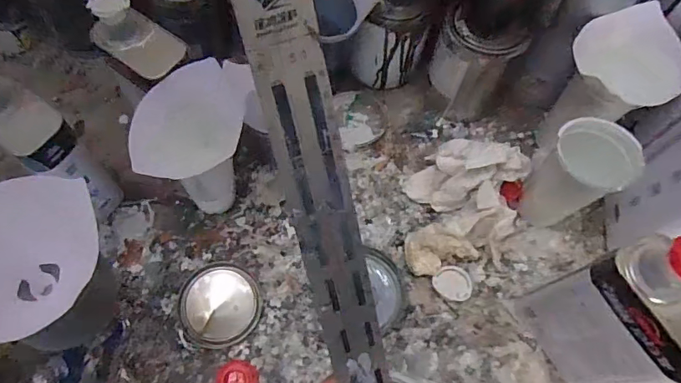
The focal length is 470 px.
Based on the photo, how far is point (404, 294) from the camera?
0.57 meters

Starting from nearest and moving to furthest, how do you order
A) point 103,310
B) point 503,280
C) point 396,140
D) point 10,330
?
point 10,330, point 103,310, point 503,280, point 396,140

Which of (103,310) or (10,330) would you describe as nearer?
(10,330)

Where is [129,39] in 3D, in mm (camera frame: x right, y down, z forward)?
(-227, -163, 484)

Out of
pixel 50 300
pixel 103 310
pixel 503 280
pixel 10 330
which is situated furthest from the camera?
pixel 503 280

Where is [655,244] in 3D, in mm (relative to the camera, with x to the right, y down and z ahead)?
(260, 45, 427)

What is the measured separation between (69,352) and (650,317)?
1.664 feet

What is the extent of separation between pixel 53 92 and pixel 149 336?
40.5 cm

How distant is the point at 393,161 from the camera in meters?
0.66

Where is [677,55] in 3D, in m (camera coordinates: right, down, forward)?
(0.361, -0.147, 0.557)

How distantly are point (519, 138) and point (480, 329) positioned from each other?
283 mm

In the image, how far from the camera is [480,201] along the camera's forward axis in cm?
58.9

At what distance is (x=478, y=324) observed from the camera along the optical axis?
0.56m

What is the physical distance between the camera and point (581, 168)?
51.4 cm

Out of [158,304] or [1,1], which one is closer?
[158,304]

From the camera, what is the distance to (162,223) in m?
0.60

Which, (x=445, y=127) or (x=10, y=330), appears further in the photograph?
(x=445, y=127)

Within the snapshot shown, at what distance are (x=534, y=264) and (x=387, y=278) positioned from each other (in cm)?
19.6

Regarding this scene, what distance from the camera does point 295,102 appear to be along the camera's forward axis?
8.08 inches

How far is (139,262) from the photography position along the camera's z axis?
566mm

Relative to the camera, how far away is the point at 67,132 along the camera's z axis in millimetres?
473

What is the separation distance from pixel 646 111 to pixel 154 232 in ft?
2.04

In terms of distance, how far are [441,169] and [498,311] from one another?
0.18 metres
